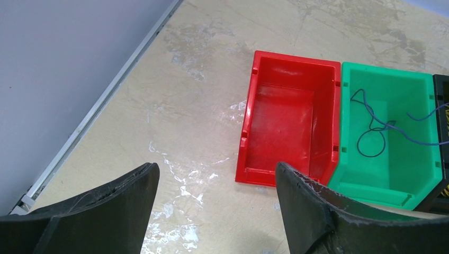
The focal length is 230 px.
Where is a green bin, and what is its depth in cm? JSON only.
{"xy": [392, 179], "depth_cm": 33.2}
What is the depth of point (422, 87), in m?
0.302
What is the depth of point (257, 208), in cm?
33.4
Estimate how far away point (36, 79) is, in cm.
30.4
